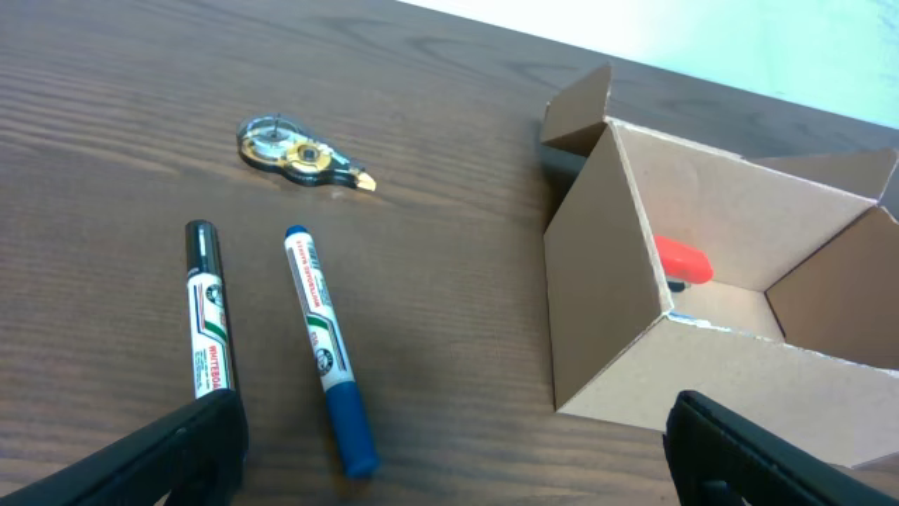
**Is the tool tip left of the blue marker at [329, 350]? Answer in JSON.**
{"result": false}

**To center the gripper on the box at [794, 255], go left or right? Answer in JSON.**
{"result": "right"}

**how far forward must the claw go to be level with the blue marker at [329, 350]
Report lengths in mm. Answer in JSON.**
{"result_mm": 103}

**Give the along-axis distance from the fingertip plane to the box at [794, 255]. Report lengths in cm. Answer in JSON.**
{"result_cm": 22.6}

